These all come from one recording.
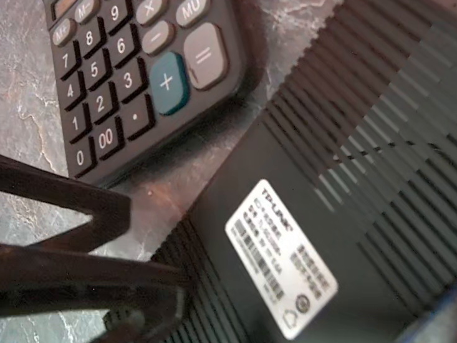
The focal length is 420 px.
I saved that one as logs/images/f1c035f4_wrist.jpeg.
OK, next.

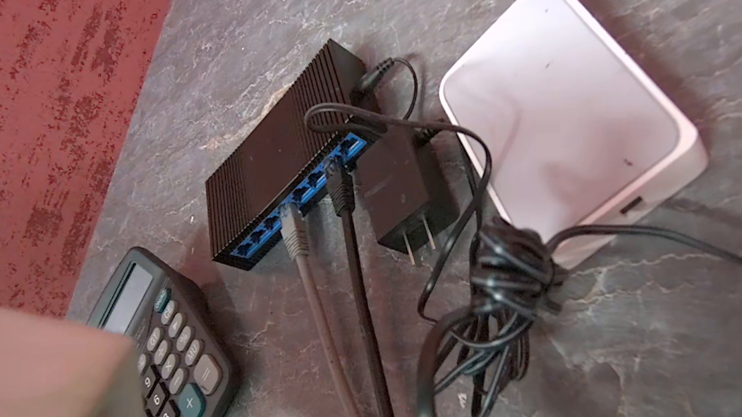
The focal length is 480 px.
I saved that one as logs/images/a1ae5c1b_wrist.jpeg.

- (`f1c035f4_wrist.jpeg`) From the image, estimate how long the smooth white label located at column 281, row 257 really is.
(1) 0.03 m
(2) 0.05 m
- 1
